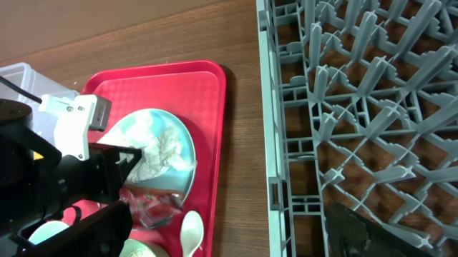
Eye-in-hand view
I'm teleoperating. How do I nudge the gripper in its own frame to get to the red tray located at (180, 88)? 3.2 inches left, 1.2 inches down, 12.4 inches forward
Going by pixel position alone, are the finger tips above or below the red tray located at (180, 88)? below
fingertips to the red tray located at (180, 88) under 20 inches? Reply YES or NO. YES
